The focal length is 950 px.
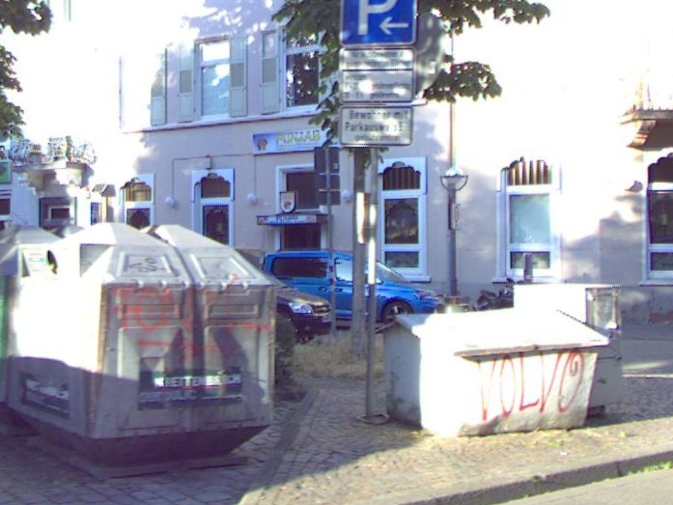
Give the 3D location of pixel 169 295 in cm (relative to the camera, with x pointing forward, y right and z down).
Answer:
(619, -109, 28)

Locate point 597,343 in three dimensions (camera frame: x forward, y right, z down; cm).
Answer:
(912, 220, 76)

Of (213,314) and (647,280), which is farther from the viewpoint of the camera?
(647,280)

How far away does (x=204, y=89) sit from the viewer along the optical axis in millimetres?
29434

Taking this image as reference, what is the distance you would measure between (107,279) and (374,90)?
3080mm

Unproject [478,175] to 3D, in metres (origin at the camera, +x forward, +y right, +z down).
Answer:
(25.82, 3.46, -1.91)

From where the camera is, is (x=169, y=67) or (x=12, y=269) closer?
(x=12, y=269)

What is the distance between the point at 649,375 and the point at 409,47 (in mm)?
5610

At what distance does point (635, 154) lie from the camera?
82.0ft

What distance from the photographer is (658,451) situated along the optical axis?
25.8ft

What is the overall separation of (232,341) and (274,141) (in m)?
21.8

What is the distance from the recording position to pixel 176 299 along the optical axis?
20.7 feet

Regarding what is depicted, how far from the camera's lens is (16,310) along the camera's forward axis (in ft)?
22.0

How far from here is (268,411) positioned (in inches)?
328

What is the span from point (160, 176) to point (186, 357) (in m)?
23.9

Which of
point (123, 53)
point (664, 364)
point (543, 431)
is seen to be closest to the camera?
point (543, 431)

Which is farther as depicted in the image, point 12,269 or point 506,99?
point 506,99

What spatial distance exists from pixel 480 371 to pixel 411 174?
19.0 m

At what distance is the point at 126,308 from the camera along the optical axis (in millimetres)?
5986

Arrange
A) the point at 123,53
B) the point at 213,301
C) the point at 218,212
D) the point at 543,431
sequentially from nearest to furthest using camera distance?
the point at 213,301, the point at 543,431, the point at 123,53, the point at 218,212

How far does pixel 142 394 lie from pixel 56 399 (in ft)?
1.95

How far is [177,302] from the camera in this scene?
6304mm

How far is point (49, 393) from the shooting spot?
630cm
